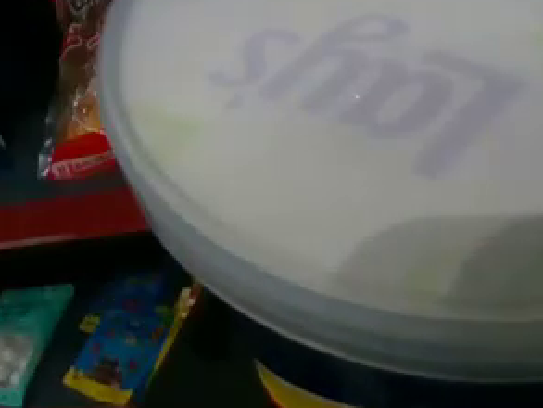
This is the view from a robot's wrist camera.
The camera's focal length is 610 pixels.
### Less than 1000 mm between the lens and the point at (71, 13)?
yes

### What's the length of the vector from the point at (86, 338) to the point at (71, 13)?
About 568 mm apart.

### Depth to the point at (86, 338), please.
About 991 mm from the camera.

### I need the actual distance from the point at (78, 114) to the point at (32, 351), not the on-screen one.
About 580 mm, straight-line.

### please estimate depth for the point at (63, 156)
Its depth is about 563 mm.

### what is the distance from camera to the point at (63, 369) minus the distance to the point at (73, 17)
Roughly 400 mm.

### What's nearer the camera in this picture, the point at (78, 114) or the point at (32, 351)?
I'd say the point at (78, 114).

